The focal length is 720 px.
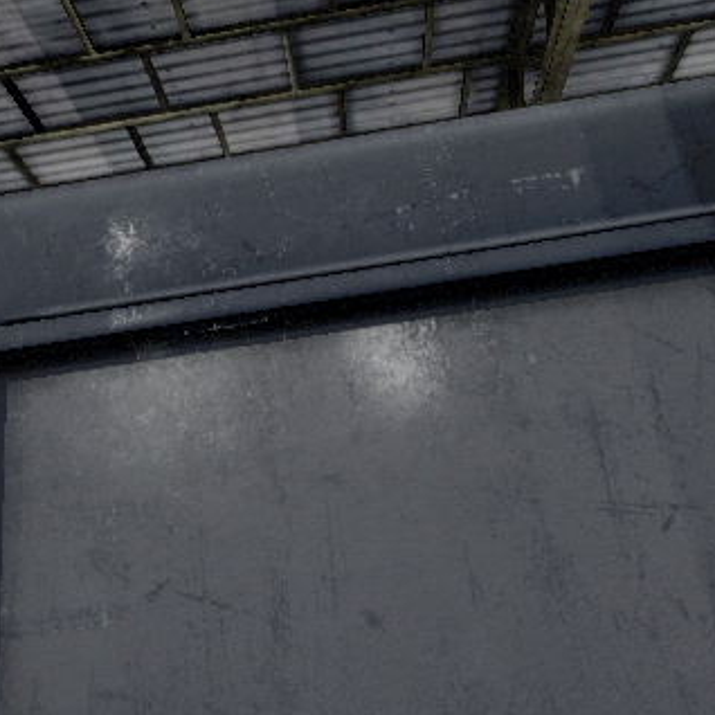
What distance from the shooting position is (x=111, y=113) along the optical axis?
7.81m

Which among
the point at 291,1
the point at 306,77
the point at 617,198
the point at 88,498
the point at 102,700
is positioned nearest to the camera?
the point at 102,700

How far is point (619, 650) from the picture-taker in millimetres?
1289

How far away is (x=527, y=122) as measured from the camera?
1.64 m

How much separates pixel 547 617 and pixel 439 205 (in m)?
0.85

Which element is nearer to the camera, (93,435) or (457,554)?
(457,554)

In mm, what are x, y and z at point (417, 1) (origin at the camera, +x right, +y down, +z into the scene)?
(542, -3407, 7055)

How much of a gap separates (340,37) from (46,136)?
3.41 m

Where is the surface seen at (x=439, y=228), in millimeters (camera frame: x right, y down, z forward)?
(168, -272, 1550)

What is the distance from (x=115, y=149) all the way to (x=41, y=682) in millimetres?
8012

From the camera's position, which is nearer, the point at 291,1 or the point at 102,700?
the point at 102,700

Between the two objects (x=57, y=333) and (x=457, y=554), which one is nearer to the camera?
(x=457, y=554)

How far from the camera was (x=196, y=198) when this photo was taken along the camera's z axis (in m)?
1.60

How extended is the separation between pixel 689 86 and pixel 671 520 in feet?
3.12

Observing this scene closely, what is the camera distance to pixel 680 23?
7.96 meters

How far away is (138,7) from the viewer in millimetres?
6651

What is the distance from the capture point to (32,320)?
59.7 inches

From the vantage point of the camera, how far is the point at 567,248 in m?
1.52

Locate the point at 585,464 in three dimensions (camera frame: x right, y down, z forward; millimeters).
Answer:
(433, 207, 1412)

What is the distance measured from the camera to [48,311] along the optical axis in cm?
152

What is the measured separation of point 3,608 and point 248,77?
723cm

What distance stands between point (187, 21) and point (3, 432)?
6.44 metres

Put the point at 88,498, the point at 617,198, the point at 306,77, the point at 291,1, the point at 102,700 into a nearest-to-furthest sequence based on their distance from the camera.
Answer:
the point at 102,700, the point at 88,498, the point at 617,198, the point at 291,1, the point at 306,77
